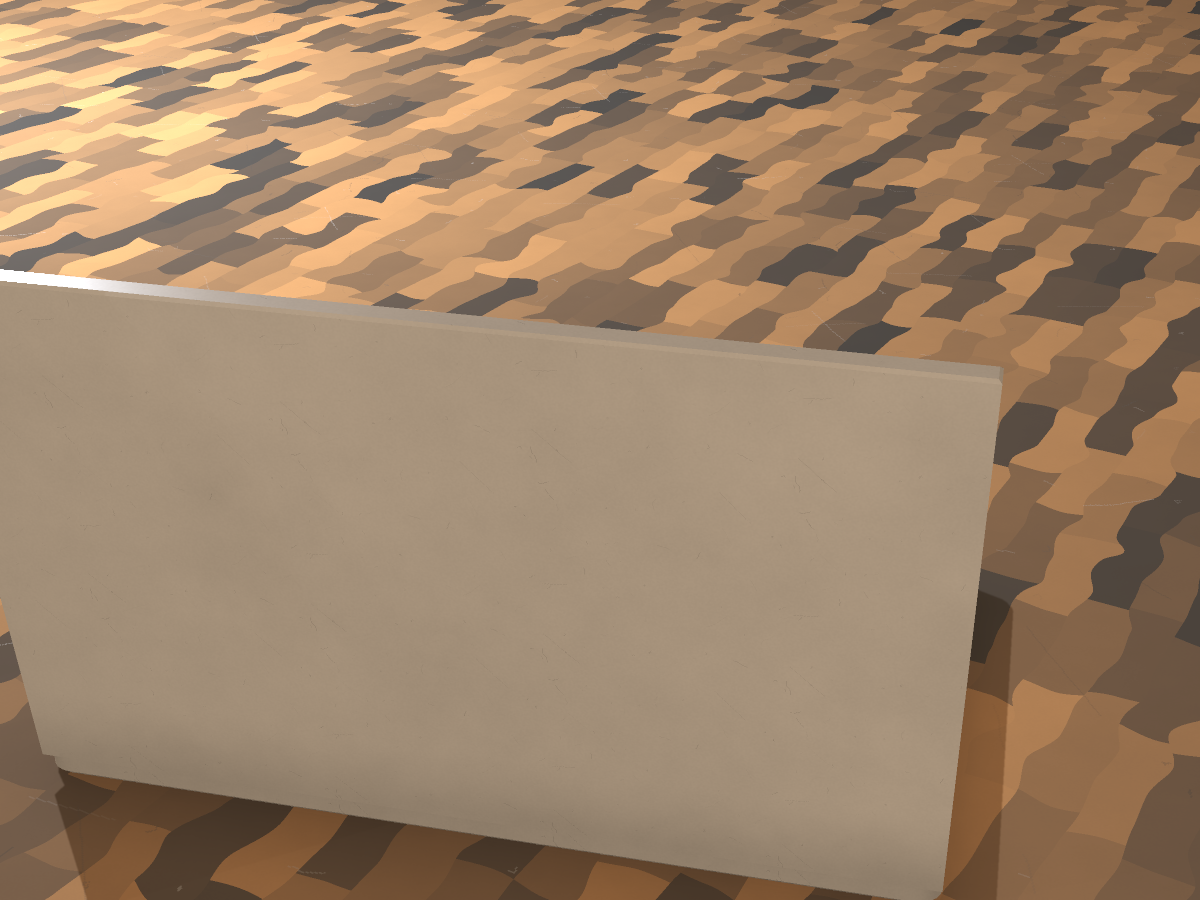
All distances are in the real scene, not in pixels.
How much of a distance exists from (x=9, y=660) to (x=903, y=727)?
0.356 m

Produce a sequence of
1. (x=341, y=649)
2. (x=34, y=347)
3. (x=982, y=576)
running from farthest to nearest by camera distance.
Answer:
(x=982, y=576) > (x=341, y=649) > (x=34, y=347)

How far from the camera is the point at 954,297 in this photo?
3.470 ft

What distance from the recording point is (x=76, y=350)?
0.535m

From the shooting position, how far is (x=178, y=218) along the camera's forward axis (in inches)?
45.94

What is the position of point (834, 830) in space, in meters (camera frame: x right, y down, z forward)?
(0.073, 0.118, 0.576)

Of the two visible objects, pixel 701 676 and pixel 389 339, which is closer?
pixel 389 339

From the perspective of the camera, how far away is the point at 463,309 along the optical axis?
1.035 metres

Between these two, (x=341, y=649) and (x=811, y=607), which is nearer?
(x=811, y=607)

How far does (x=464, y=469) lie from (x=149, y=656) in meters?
0.144

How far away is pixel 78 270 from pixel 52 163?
0.706 ft

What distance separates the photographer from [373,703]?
590 millimetres

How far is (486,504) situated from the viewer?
533 millimetres

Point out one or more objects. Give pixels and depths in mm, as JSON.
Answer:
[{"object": "laptop", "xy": [498, 573], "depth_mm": 547}]

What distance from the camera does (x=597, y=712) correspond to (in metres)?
0.570

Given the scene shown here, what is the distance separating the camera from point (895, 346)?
99.3 cm

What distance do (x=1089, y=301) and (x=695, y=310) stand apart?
0.226m

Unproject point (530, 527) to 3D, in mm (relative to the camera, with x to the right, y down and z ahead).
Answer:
(-20, 22, 534)
